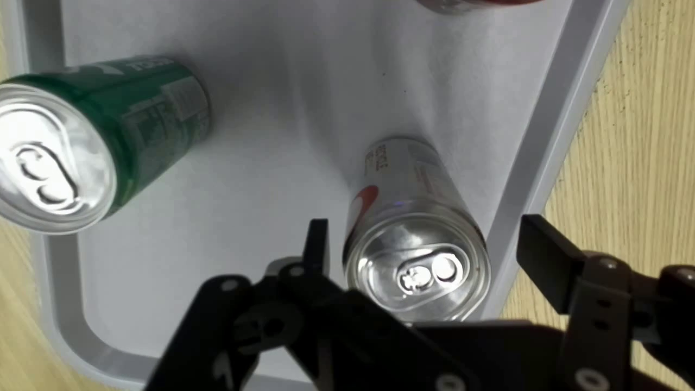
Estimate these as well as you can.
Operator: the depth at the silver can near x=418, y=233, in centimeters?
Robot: about 14.4 centimeters
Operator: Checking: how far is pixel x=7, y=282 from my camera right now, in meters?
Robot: about 0.284 meters
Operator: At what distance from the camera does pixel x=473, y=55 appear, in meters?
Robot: about 0.217 meters
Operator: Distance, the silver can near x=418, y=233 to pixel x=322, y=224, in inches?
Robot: about 1.4 inches
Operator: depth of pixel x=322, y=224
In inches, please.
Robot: about 5.9 inches
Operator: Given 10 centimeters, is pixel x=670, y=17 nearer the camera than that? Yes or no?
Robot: no
